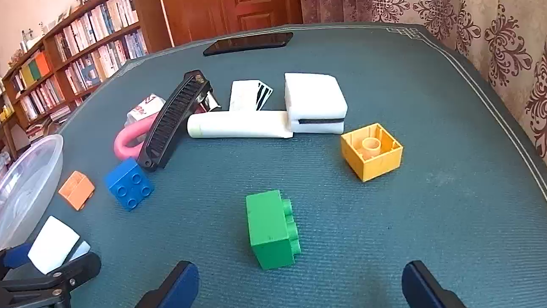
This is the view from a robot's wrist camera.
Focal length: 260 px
Checking the green brick at (272,229) against the yellow upturned brick at (371,151), the farther from the camera turns out to be the yellow upturned brick.
The physical length of the green brick at (272,229) comes to roughly 4.3cm.
The estimated width of the green brick at (272,229) is 2.5cm.
The distance separating the green brick at (272,229) and the yellow upturned brick at (371,151) is roughly 8.9cm.
